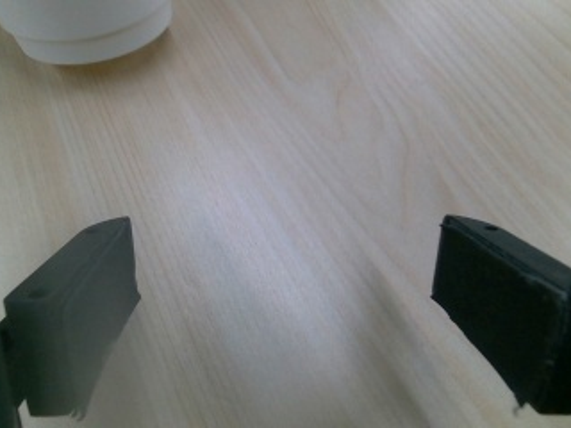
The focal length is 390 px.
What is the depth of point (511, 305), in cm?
7.1
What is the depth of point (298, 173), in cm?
14.3
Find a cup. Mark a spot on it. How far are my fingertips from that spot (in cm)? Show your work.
Where the fingertips would meet: pixel (281, 236), depth ≈ 11.2 cm
Cup: pixel (68, 31), depth ≈ 13.0 cm
Ahead = object depth - fingertip depth = 13.0 - 11.2 = 1.8 cm
Right of the fingertips ≈ -7.1 cm
Down from the fingertips ≈ -6.8 cm
Straight-line distance = √(ahead² + right² + down²) = √(1.8² + (-7.1)² + (-6.8)²) = 10.0 cm
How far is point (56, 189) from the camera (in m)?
0.138
